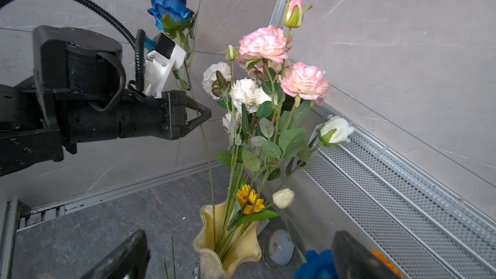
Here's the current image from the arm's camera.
Say someone nudges the large blue rose at (168, 2) straight toward the middle of the picture. Would it slide right or left?
A. left
B. right
B.
When handing tools across in bottom-to-top image order, which of the large blue rose at (168, 2) or the yellow vase passes over last?
A. the large blue rose
B. the yellow vase
A.
